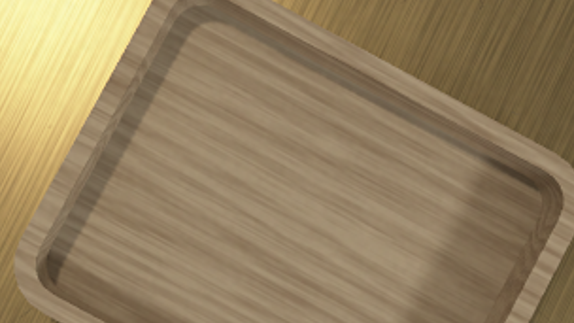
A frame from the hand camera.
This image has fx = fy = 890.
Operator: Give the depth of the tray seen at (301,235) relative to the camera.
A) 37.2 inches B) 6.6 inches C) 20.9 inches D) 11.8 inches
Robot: D) 11.8 inches
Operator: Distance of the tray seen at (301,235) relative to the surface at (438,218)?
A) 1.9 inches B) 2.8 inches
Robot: A) 1.9 inches
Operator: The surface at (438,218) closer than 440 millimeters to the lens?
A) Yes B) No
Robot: A) Yes
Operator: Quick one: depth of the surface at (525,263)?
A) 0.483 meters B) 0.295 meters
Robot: B) 0.295 meters
